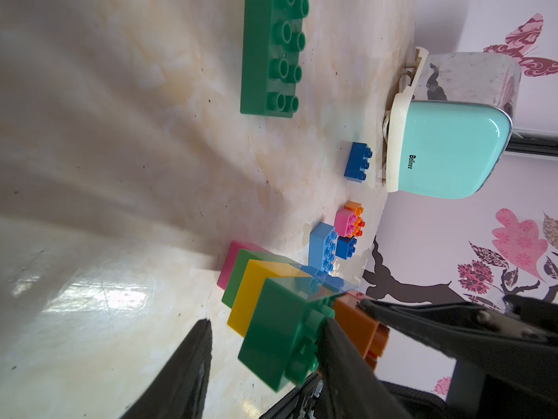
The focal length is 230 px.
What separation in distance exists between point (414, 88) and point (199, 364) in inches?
20.41

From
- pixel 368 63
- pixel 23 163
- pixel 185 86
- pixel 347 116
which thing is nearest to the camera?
pixel 23 163

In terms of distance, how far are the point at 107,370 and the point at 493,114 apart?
21.52 inches

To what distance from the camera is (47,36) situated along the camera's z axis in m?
0.06

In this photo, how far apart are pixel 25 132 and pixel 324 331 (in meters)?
0.12

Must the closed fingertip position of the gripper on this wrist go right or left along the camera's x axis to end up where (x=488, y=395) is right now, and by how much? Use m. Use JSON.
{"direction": "right", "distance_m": 0.113}

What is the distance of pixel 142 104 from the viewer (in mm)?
89

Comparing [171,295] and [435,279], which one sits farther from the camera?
[435,279]

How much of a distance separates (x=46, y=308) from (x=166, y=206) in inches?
2.17

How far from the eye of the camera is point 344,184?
34.8cm

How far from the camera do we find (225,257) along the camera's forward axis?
159 mm

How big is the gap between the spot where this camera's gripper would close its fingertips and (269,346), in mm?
9

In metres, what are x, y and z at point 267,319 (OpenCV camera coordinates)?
(-0.005, 0.039, 0.090)

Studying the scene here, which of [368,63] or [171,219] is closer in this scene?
[171,219]

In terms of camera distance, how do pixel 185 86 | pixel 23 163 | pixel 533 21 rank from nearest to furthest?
pixel 23 163, pixel 185 86, pixel 533 21

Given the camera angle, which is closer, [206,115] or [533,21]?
[206,115]

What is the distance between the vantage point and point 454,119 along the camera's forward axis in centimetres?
41.3

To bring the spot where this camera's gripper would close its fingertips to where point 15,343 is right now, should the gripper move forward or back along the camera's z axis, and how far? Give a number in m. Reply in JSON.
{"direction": "back", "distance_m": 0.022}

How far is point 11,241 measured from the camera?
67 millimetres

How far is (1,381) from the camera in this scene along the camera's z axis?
7.4 cm

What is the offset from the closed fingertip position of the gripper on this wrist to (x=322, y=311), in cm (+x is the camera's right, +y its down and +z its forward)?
(2.4, -0.9, 0.0)

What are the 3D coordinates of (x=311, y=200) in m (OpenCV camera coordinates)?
(0.035, -0.010, 0.262)

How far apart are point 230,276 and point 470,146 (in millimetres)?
488

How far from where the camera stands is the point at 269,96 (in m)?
0.13

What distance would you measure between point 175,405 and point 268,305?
0.04 metres

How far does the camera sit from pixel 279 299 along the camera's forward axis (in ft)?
0.29

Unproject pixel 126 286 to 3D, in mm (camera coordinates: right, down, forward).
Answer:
(-70, 33, 103)
